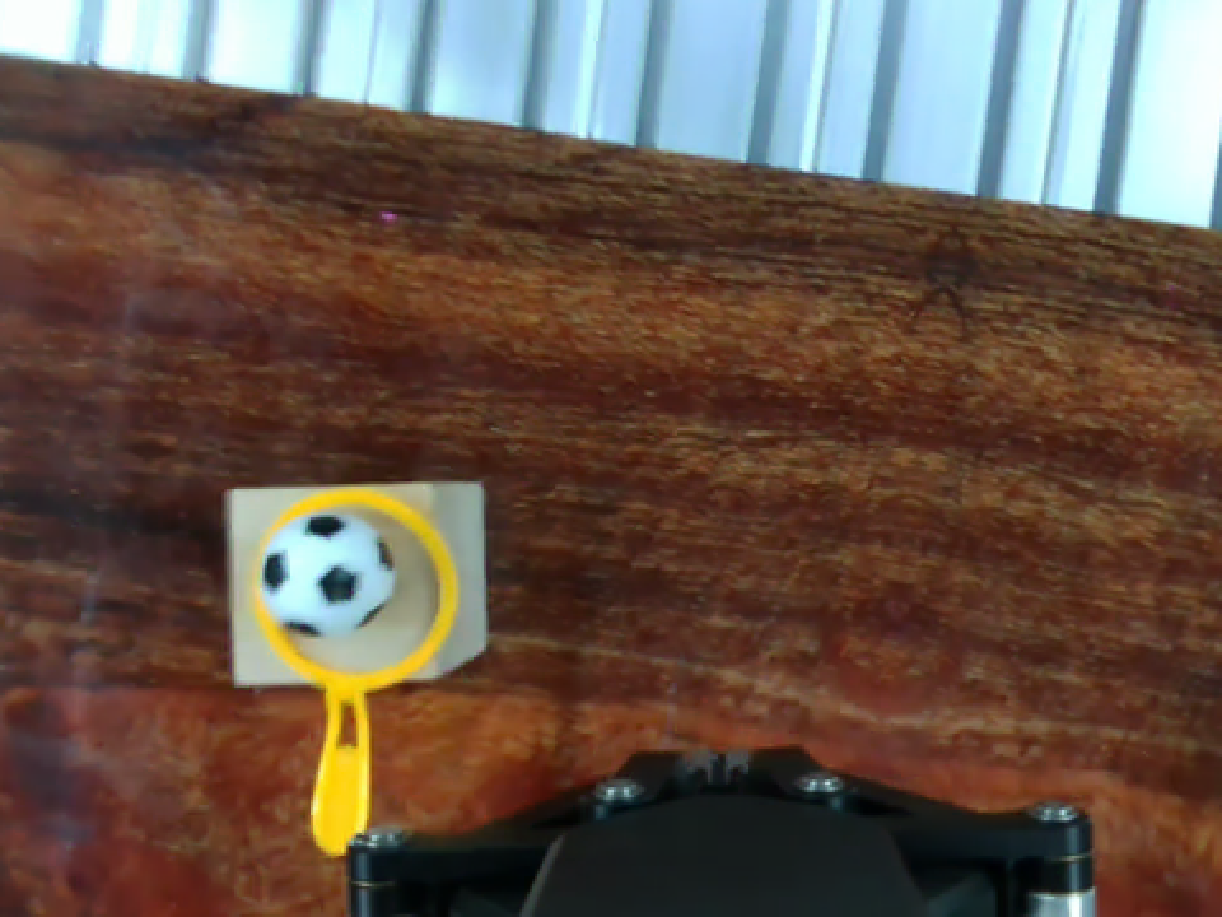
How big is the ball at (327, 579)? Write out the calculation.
Physical span ≈ 3.3 cm
Edges: (327, 513), (327, 635)
Apparent span = 635 − 513 = 122 px
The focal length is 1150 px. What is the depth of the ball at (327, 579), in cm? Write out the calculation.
Distance from the camera = focal length × physical span / apparent span = 1150 × 3.3 / 122 = 31.1 cm
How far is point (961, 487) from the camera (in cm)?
39.5
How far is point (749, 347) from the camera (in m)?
0.397
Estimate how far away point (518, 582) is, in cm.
39.9
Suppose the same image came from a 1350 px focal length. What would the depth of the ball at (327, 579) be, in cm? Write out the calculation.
Distance from the camera = focal length × physical span / apparent span = 1350 × 3.3 / 122 = 36.5 cm
